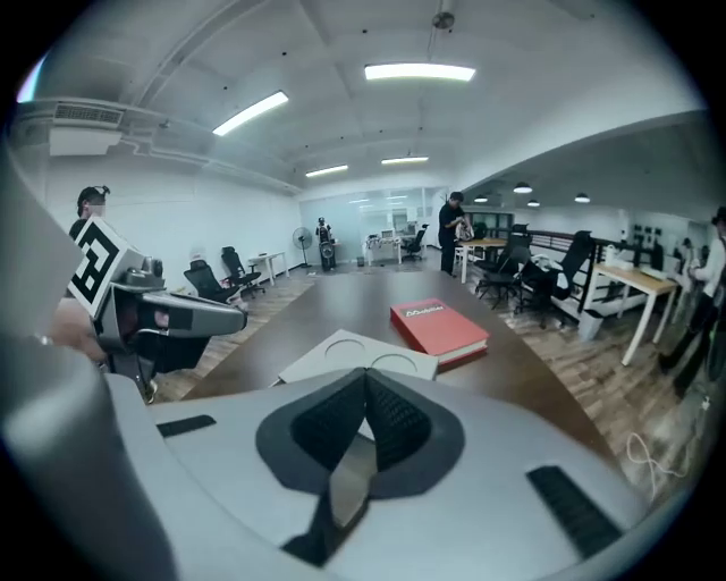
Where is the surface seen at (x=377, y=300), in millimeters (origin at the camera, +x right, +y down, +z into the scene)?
(48, 50, 696)

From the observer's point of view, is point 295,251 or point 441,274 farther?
point 295,251

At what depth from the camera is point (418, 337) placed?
371mm

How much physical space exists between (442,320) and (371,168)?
5.59 meters

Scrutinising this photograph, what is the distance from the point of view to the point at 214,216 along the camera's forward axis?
9.087ft

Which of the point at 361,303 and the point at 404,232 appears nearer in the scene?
the point at 361,303

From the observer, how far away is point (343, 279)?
40.62 inches

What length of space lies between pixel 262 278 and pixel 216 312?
4822 mm

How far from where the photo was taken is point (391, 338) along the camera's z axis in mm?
442

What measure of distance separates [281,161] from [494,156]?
5.16 m

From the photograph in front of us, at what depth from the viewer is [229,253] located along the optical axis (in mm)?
3079

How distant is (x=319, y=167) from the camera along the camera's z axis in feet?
15.70

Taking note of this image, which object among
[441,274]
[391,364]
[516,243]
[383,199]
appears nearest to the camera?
[391,364]

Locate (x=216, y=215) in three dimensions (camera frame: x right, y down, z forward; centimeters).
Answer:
(-317.1, -154.9, 278.7)

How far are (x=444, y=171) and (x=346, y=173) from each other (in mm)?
2969

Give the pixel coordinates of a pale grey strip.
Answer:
(346, 486)

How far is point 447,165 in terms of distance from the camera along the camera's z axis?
411.8 cm

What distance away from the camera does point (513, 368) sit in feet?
0.90
